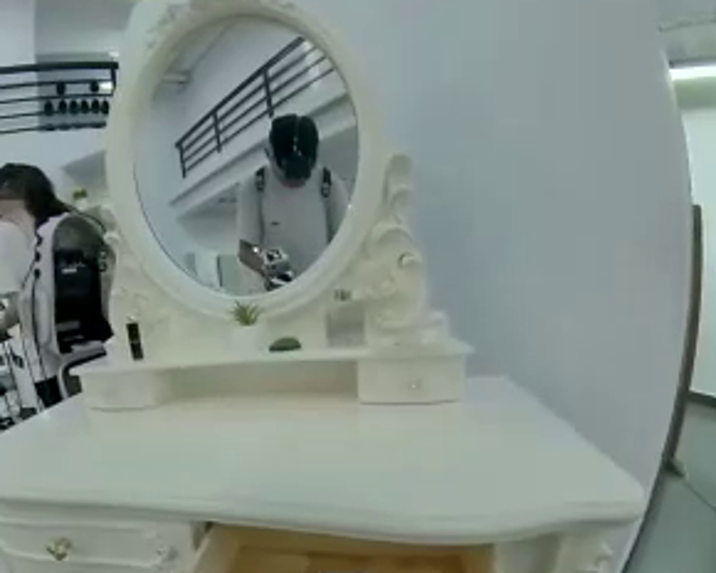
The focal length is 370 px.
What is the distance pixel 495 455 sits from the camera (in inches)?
16.20

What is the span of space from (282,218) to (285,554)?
593mm

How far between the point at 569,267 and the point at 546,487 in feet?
1.634

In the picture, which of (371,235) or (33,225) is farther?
(33,225)

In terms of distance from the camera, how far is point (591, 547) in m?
0.318

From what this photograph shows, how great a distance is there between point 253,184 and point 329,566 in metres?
0.682

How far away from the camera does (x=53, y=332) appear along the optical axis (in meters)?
0.898

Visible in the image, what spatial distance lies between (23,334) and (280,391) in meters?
0.919

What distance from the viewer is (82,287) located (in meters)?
1.012

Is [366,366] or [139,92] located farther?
[139,92]

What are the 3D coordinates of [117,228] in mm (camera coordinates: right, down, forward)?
(-481, -145, 684)

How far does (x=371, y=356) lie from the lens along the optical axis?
585mm

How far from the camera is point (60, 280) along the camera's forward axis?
0.952 m

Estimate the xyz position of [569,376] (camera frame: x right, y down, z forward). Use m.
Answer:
(0.423, 0.155, 0.716)

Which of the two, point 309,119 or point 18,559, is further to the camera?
point 309,119

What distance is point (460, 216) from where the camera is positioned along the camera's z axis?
82.5cm

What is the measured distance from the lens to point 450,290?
82.9 cm

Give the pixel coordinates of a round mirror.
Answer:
(255, 159)
